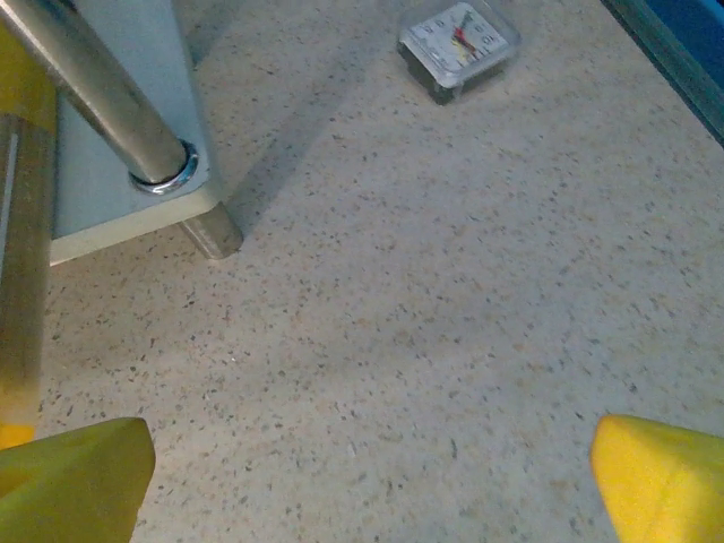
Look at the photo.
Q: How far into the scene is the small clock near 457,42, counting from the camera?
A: It's roughly 27.4 centimetres from the lens.
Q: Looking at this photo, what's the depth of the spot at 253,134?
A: I'd estimate 28.5 centimetres.
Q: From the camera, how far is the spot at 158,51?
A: Approximately 22.6 centimetres.
